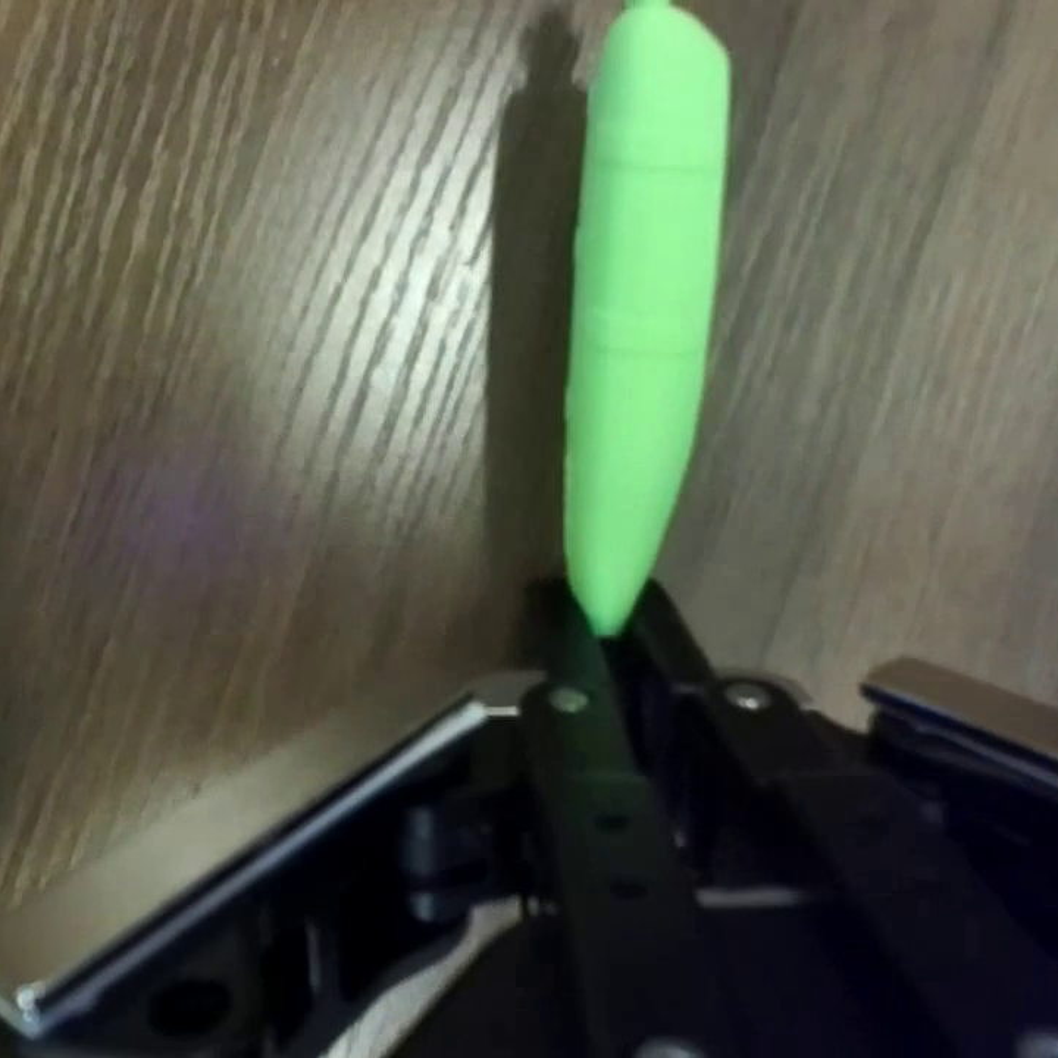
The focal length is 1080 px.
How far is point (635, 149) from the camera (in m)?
0.142
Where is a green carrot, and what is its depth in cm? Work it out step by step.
Location: (647, 279)
Endpoints: (572, 314), (710, 324)
Span in the image = √((710 − 572)² + (324 − 314)²) = 138 px
Physical span ≈ 1.9 cm
Distance from the camera = focal length × physical span ÷ span in the image = 1080 × 1.9 ÷ 138 = 14.9 cm
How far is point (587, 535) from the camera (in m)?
0.155
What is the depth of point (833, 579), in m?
0.191
